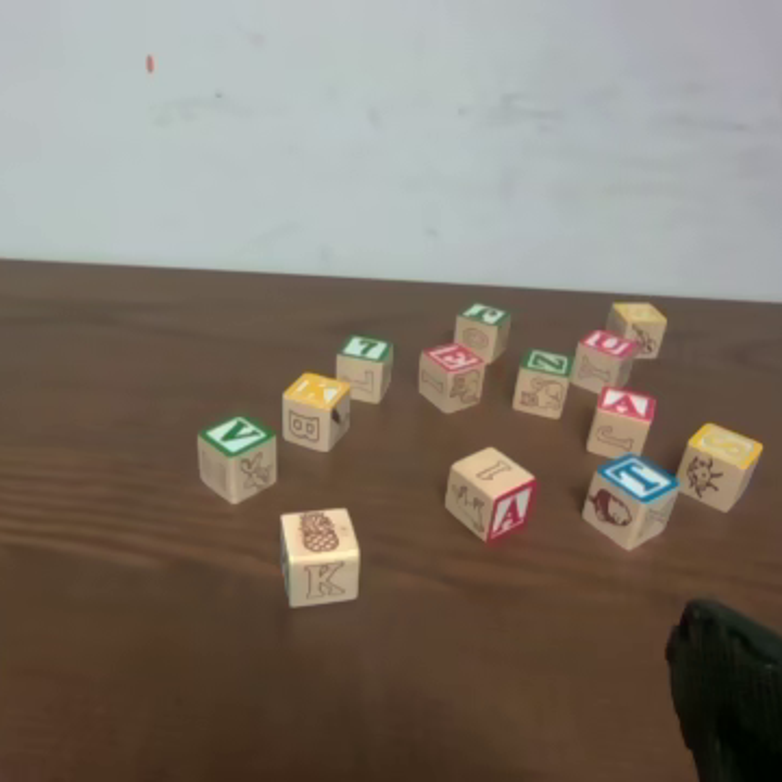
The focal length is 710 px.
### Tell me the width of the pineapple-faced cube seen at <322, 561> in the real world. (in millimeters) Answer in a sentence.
The pineapple-faced cube seen at <322, 561> has a width of 32 mm.

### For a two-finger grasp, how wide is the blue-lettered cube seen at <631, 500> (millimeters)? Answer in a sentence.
A gripper closing on the blue-lettered cube seen at <631, 500> needs an opening of about 38 mm.

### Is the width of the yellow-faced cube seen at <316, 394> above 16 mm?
yep

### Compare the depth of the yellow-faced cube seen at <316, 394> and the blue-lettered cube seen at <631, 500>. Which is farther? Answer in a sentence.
For the yellow-faced cube seen at <316, 394> versus the blue-lettered cube seen at <631, 500>, the deeper object is the yellow-faced cube.

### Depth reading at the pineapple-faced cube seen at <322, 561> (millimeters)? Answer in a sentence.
The pineapple-faced cube seen at <322, 561> sits 294 mm from the camera.

